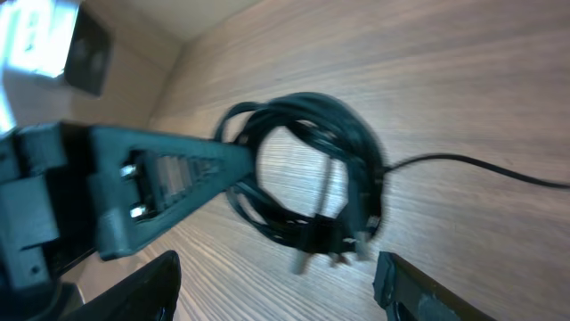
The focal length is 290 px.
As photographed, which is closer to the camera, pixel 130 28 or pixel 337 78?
pixel 337 78

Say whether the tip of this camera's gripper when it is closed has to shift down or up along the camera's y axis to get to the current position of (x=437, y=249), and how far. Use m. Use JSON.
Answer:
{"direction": "down", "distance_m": 0.037}

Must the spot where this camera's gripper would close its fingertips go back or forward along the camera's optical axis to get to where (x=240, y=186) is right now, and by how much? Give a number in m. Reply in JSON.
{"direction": "forward", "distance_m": 0.072}

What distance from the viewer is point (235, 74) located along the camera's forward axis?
60.2 centimetres

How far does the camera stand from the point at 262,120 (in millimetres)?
163

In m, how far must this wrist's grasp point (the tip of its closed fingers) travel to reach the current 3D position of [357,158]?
0.065

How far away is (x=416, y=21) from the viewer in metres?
0.330

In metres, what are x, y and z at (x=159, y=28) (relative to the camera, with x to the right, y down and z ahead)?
(-0.380, -0.409, 0.891)

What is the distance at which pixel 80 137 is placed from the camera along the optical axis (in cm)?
13.1

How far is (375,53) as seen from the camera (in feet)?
1.163

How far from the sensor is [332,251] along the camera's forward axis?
14.7 centimetres

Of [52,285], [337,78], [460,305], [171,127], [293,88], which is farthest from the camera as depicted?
[171,127]

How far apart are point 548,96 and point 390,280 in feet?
0.755

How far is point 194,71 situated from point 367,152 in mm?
736

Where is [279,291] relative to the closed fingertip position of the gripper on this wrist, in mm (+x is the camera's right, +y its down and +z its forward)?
(-3, 111, 225)

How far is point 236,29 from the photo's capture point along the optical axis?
691 millimetres

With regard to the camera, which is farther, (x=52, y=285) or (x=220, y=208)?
(x=220, y=208)

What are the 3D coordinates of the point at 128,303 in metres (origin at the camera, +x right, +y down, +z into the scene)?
(-0.034, 0.032, 0.064)

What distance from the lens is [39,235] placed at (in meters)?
0.114

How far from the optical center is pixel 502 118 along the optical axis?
233mm

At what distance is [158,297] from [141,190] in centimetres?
8.0

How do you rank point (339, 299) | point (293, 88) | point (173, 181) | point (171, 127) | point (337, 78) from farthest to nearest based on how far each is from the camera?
point (171, 127)
point (293, 88)
point (337, 78)
point (339, 299)
point (173, 181)

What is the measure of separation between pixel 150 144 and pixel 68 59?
5.4cm

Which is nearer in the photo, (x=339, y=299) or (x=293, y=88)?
(x=339, y=299)

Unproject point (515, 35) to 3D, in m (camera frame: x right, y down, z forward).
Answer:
(0.204, -0.109, 0.250)

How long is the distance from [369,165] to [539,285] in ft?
0.506

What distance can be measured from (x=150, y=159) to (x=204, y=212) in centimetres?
35.4
